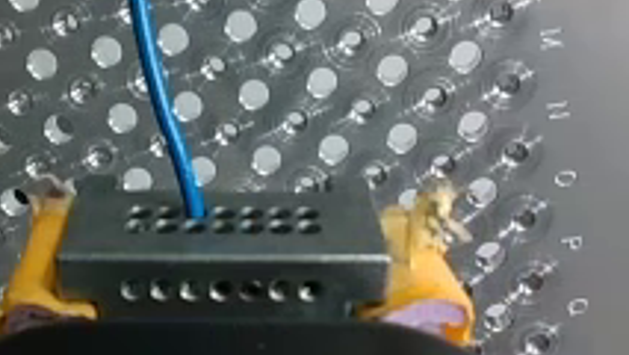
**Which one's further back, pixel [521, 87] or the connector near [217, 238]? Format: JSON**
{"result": "pixel [521, 87]"}

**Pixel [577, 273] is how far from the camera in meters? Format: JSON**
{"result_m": 0.272}

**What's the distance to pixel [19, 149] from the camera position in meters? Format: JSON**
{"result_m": 0.263}

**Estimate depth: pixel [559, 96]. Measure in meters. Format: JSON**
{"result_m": 0.257}

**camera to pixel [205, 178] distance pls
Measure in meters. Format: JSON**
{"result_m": 0.265}

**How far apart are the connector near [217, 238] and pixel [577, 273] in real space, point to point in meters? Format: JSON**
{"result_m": 0.179}

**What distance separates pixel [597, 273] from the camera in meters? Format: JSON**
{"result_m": 0.272}

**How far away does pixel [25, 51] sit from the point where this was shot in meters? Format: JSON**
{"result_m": 0.254}

